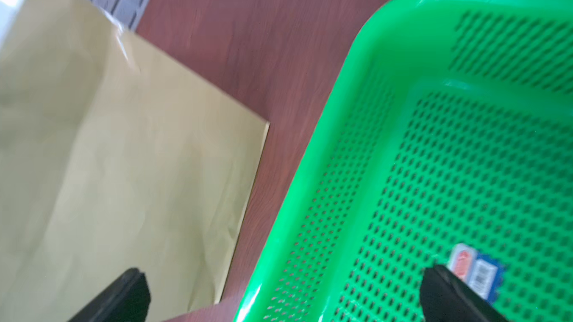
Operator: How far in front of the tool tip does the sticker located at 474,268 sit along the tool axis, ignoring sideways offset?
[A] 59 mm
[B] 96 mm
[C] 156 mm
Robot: B
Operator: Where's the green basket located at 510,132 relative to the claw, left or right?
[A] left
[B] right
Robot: B
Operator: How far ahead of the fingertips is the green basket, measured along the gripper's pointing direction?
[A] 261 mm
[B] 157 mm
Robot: B
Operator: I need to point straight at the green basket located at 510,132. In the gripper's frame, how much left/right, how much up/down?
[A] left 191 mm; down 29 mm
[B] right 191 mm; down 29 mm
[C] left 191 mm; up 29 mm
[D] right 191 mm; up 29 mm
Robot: B
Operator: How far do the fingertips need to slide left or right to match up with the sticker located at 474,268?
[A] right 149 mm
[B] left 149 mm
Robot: A
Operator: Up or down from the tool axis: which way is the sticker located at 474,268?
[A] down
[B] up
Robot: A
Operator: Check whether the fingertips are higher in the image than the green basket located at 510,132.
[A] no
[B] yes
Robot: A
